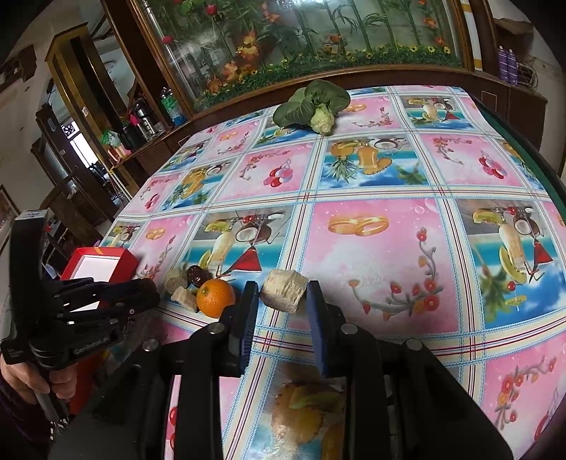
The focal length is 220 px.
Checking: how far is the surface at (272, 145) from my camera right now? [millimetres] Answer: Around 359 mm.
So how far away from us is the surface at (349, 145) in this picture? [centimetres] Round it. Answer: Maybe 28 cm.
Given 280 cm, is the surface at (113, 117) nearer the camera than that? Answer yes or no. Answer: Yes.
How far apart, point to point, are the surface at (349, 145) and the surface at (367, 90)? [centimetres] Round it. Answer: My estimate is 22 cm.
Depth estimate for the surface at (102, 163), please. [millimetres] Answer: Around 1515 mm.
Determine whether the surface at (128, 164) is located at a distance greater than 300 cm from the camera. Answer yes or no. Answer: No.
